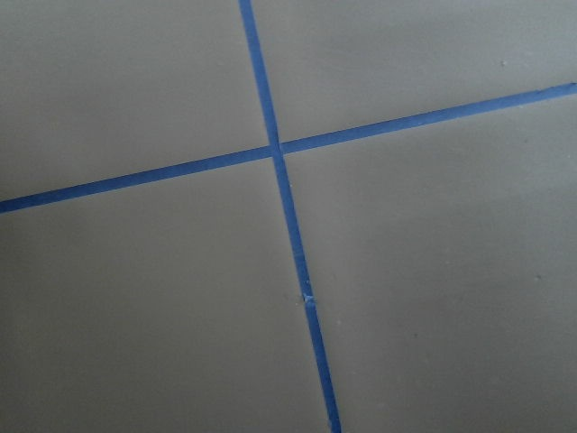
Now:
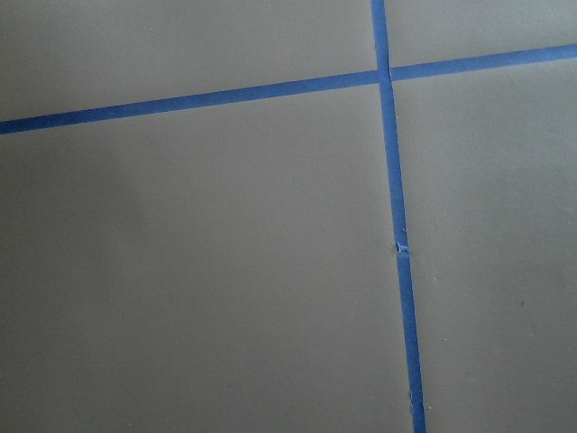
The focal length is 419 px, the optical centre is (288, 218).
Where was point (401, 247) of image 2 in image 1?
[307, 297]
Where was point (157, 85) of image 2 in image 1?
[69, 173]
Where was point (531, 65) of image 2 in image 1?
[401, 131]
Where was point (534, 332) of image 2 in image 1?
[427, 358]
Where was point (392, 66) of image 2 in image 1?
[282, 141]
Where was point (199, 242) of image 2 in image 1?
[125, 312]
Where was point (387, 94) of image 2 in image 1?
[280, 165]
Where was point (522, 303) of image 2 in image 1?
[415, 334]
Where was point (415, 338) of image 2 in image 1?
[328, 375]
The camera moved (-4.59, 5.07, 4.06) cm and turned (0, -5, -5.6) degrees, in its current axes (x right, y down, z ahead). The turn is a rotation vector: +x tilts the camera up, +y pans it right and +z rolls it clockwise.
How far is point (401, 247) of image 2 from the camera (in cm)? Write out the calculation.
Match in image 1: (307, 297)
Lens distortion: small
With the camera's turn undone = (307, 297) rotated by (0, 5, 5.6) degrees = (336, 301)
Shift in x = 336 - 401 = -65 px
Pixels from centre = 336 - 288 = 48 px
Depth = (focal length * move right - pixels from centre * move ahead) / shift = (419 * (-4.59) - 48 * 4.06) / (-65) = (-1923.21 - 194.88) / (-65) = -2118.09 / (-65) = 32.6 cm
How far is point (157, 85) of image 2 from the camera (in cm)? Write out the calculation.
Match in image 1: (69, 173)
Lens distortion: small
With the camera's turn undone = (69, 173) rotated by (0, 5, 5.6) degrees = (119, 156)
Shift in y = 156 - 85 = 71 px
Pixels from centre = 156 - 218 = -62 px
Depth = (focal length * move down - pixels from centre * move ahead) / shift = (419 * 5.07 - (-62) * 4.06) / 71 = (2124.33 - (-251.72)) / 71 = 2376.05 / 71 = 33.5 cm
